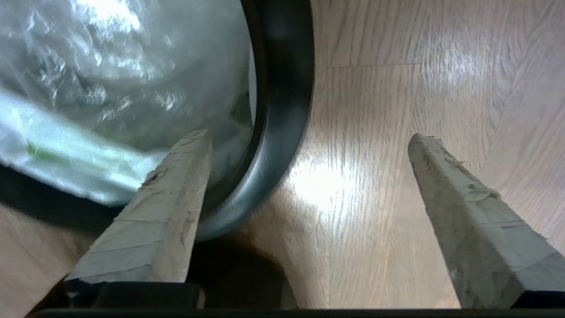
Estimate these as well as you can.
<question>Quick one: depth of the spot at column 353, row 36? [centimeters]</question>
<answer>39.8 centimeters</answer>
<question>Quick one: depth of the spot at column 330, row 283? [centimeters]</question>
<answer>69.4 centimeters</answer>
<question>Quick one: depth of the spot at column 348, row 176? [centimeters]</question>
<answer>52.2 centimeters</answer>
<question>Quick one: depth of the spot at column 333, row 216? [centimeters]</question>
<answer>58.0 centimeters</answer>
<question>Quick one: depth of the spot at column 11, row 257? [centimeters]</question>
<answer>80.0 centimeters</answer>
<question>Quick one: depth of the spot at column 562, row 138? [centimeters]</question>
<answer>43.7 centimeters</answer>
